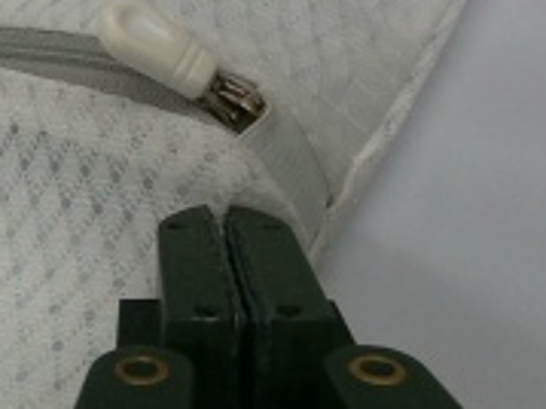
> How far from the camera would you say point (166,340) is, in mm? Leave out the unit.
76
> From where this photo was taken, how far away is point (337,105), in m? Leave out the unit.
0.125
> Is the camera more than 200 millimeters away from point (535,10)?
no
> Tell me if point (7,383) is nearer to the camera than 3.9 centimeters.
no
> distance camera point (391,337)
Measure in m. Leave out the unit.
0.124
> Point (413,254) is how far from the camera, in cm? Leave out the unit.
13.2
